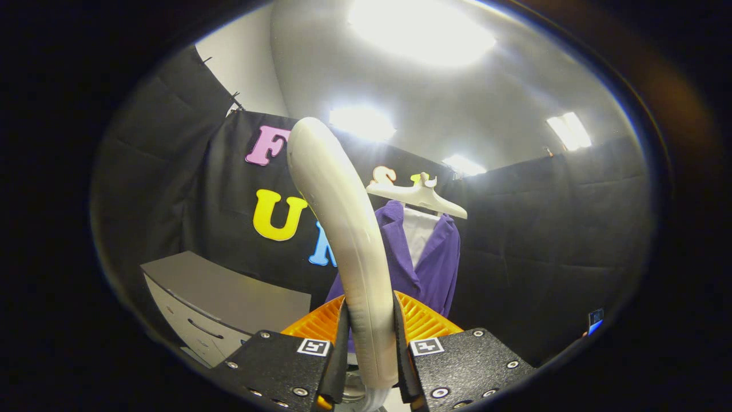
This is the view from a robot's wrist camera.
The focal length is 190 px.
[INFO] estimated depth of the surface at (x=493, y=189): 35.6 in
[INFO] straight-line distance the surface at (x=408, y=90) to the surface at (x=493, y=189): 66.4 in
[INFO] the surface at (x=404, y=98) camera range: 72.6 in
